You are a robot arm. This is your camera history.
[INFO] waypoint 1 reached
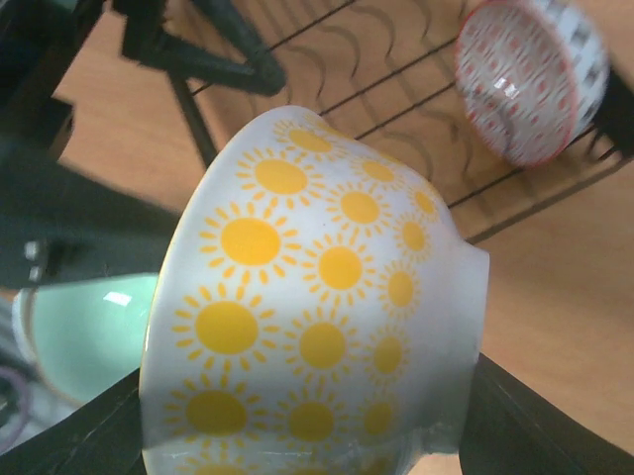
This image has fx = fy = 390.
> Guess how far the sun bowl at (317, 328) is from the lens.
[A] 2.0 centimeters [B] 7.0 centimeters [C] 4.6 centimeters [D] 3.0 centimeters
B
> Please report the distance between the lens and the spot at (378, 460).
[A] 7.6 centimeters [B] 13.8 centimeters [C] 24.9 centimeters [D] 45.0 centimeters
A
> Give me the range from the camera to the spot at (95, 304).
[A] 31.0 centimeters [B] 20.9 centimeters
A
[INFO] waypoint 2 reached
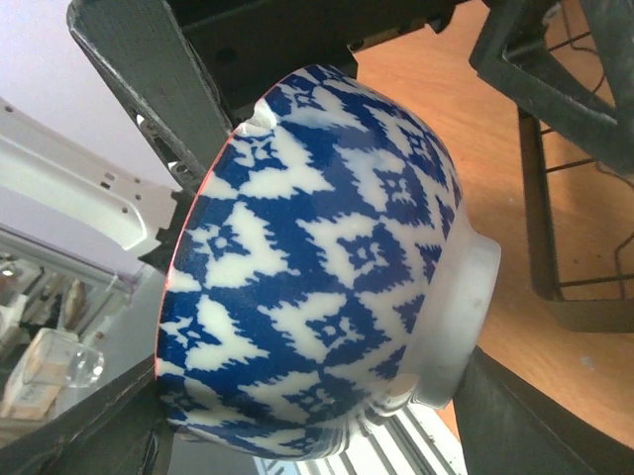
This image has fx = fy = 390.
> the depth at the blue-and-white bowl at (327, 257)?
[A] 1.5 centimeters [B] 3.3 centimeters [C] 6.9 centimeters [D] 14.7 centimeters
C
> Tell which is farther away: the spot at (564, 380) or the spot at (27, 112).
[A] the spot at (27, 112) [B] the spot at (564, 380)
A
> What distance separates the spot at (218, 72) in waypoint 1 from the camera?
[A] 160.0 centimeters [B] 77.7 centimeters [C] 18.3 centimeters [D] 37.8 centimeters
C
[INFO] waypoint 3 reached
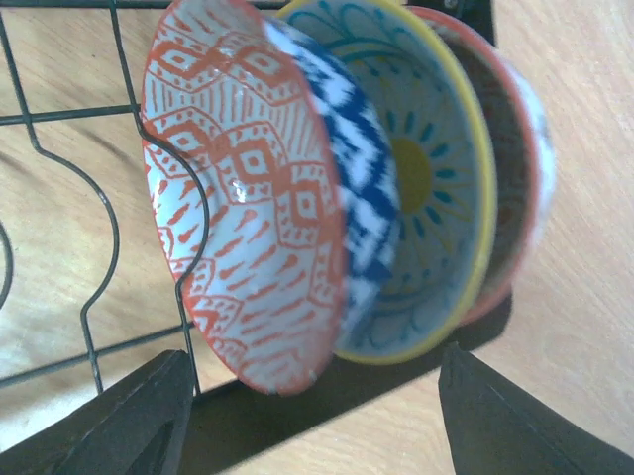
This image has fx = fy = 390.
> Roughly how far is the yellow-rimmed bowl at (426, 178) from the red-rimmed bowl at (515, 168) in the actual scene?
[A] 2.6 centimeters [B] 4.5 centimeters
B
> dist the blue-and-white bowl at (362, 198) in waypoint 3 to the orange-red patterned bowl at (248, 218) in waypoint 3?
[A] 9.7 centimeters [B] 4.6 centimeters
A
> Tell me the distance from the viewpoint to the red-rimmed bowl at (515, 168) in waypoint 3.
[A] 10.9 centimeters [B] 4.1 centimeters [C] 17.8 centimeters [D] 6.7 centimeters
A
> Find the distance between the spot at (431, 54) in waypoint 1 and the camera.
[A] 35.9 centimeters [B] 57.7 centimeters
A
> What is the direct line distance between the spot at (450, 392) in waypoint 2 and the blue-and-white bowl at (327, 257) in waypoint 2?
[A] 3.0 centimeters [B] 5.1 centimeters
B
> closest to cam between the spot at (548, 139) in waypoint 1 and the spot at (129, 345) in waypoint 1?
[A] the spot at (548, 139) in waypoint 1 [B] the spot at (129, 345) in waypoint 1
A
